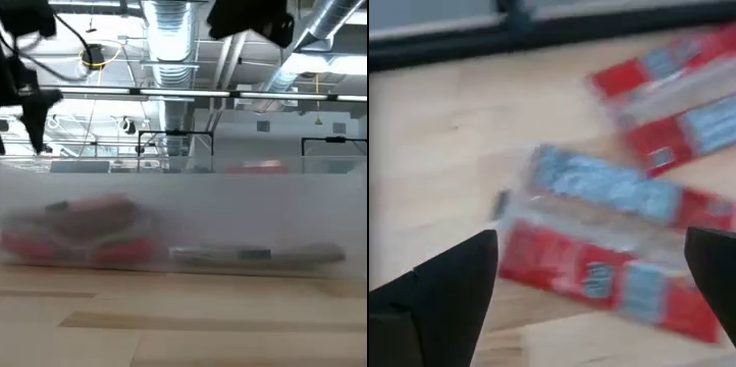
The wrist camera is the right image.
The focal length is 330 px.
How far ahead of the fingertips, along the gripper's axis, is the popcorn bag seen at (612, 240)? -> About 137 millimeters, forward only.
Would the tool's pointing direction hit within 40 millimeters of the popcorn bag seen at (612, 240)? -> no
